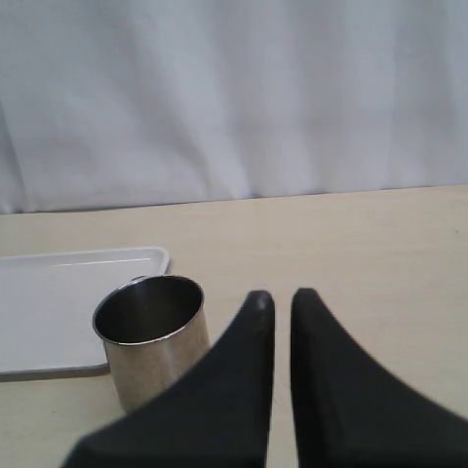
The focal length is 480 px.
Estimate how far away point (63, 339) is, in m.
0.461
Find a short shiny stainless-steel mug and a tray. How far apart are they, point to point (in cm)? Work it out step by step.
Short shiny stainless-steel mug: pixel (151, 324), depth: about 40.9 cm
Tray: pixel (25, 307), depth: about 51.6 cm
Difference in the image plane: about 15.9 cm
Depth difference = 51.6 - 40.9 = 10.7 cm
Distance = sqrt(difference in the image plane^2 + depth difference^2) = sqrt(15.9^2 + 10.7^2) = 19.2 cm
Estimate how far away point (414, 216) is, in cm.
62.5
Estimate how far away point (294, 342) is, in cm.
10.3
